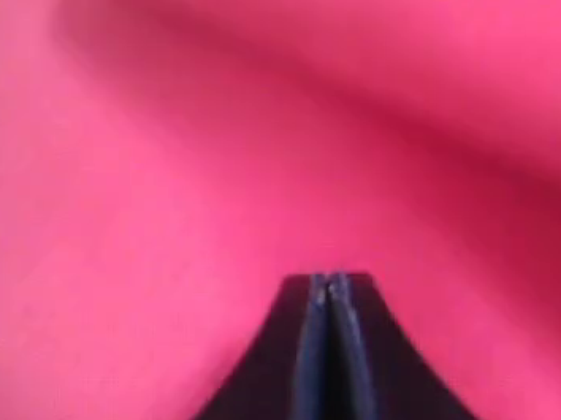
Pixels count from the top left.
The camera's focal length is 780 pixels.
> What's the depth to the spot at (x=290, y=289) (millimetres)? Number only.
111
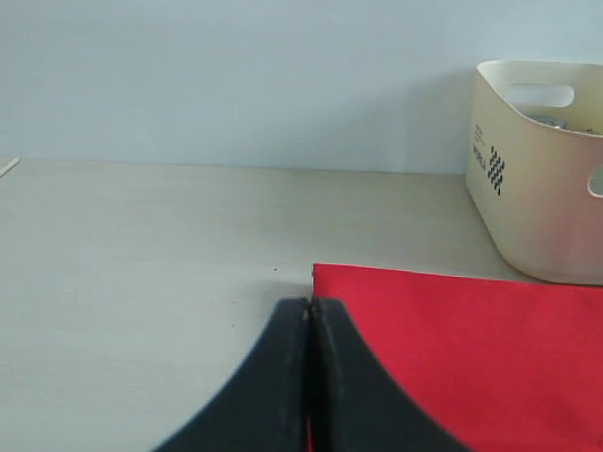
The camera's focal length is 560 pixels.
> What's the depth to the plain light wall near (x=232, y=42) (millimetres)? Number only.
606
